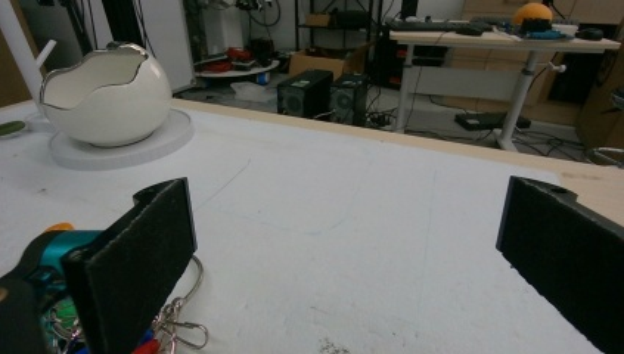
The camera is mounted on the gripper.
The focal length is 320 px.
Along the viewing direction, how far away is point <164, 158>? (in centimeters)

37.8

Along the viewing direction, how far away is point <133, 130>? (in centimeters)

36.0

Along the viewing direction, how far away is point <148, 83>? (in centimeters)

34.9

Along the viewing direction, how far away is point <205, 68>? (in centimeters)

271.1

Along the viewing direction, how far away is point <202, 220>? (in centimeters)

28.2

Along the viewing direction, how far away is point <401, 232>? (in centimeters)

26.9

